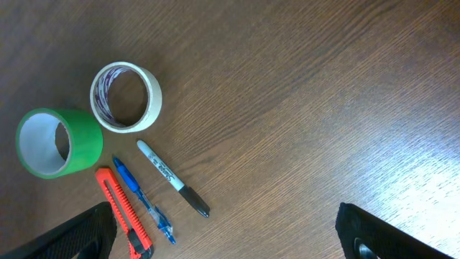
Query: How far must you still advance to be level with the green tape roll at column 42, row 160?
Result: 194 mm
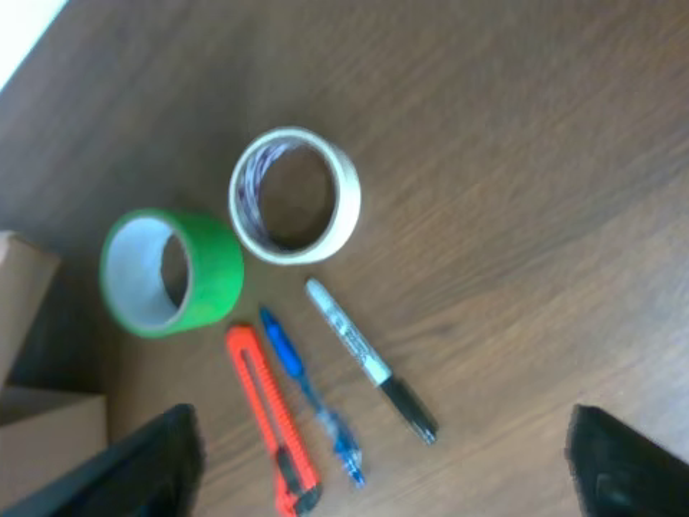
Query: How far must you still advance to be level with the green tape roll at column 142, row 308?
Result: 228 mm
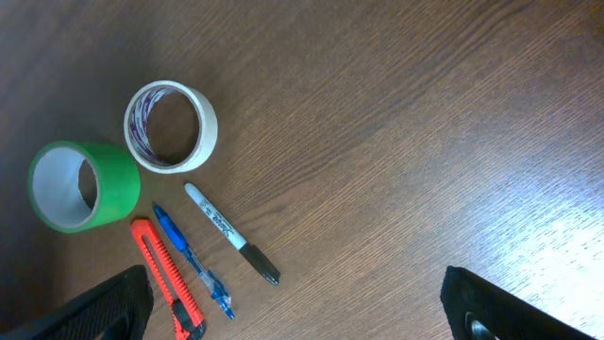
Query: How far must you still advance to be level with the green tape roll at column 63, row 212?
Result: 196 mm
